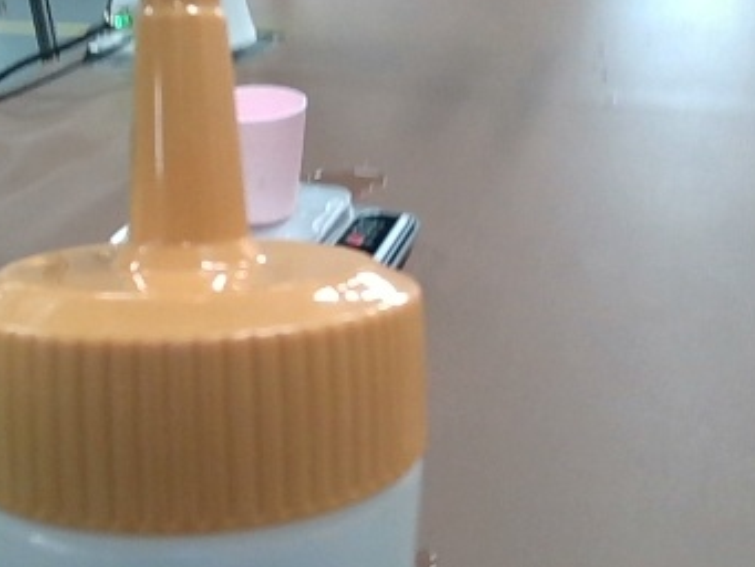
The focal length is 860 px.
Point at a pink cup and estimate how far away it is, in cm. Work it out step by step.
Position in the image: (269, 109)
Edges: (271, 85), (271, 222)
Size in the image = 222 - 85 = 137 px
Physical size: about 10.1 cm
Distance from the camera = focal length * physical size / size in the image = 860 * 10.1 / 137 = 63.4 cm
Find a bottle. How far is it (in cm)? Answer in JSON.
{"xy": [189, 424], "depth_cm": 7.4}
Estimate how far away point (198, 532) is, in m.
0.076
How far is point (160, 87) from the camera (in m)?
0.093
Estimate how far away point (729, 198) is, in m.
0.705
